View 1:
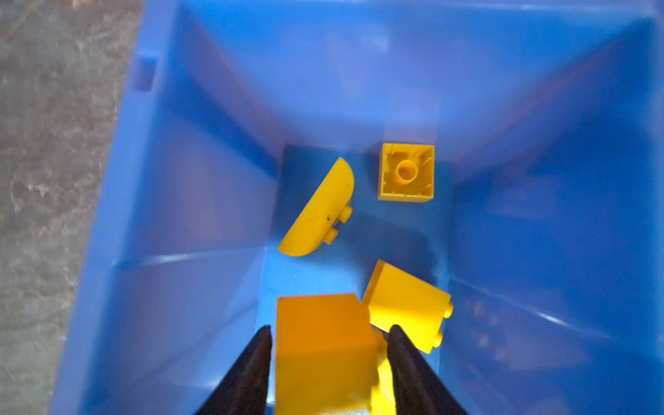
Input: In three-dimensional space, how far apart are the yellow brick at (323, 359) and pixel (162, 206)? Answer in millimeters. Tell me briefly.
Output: Looks like 71 mm.
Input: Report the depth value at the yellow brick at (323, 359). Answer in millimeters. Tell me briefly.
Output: Depth: 79 mm.
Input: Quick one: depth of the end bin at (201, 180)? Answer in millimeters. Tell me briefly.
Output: Close to 93 mm.
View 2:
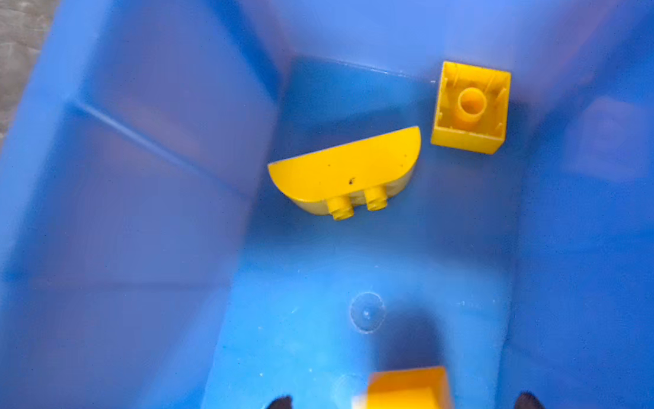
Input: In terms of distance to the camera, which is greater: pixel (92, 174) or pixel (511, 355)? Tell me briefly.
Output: Farther: pixel (511, 355)
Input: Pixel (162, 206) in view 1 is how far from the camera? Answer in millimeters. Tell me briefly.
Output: Roughly 77 mm from the viewpoint.
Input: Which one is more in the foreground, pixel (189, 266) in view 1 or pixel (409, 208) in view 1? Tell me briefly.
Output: Pixel (189, 266) in view 1 sits closer.
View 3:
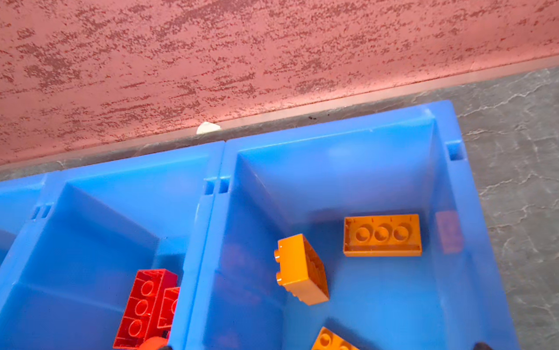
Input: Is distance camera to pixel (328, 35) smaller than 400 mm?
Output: Yep.
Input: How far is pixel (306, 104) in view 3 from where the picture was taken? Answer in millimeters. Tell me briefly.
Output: Estimated at 395 mm.
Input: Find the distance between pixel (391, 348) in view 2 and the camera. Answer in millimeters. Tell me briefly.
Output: 178 mm or so.
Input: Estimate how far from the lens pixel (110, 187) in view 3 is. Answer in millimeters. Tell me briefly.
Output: 263 mm.
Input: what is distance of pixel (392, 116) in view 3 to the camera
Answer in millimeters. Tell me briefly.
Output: About 182 mm from the camera.
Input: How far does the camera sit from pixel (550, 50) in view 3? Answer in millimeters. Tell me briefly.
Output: It's about 305 mm away.
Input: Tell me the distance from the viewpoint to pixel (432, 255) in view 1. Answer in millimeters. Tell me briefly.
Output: About 157 mm.
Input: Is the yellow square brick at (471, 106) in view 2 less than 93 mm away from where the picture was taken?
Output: Nope.
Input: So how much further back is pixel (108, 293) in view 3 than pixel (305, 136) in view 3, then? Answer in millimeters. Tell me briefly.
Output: Roughly 82 mm.
